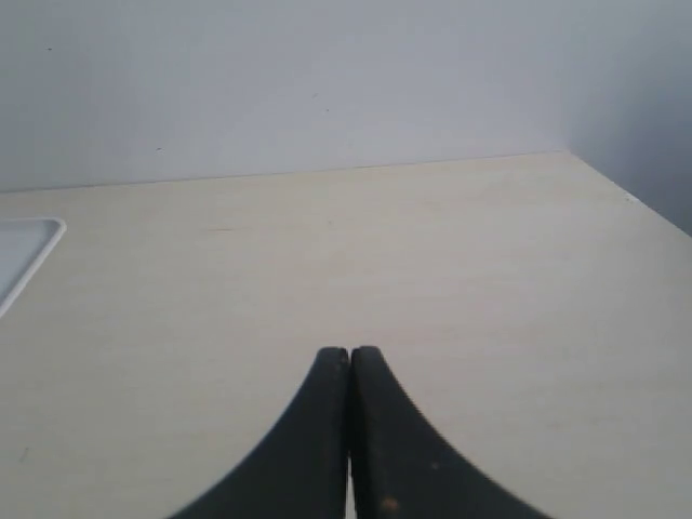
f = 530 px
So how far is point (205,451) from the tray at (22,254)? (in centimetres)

31.9

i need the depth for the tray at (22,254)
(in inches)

20.4

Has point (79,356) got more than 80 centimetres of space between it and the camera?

no

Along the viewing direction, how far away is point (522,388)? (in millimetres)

363

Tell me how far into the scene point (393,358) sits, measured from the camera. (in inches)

15.3

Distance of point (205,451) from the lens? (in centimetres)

32.4

